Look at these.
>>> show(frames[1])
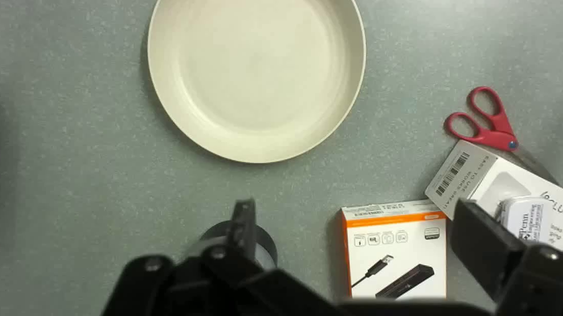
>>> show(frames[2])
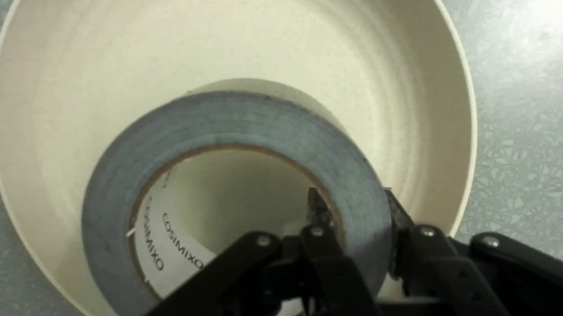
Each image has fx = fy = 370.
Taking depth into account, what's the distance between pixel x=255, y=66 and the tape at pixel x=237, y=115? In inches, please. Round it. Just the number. 4
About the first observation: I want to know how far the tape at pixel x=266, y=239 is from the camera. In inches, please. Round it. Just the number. 20
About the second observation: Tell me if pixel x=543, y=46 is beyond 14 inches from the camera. No
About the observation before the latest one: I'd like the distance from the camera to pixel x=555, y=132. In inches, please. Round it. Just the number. 19
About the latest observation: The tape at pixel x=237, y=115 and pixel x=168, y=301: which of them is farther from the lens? tape at pixel x=237, y=115
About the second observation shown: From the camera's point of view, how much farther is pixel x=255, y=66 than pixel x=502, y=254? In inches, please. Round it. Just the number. 4
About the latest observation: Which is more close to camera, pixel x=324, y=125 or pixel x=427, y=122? pixel x=324, y=125
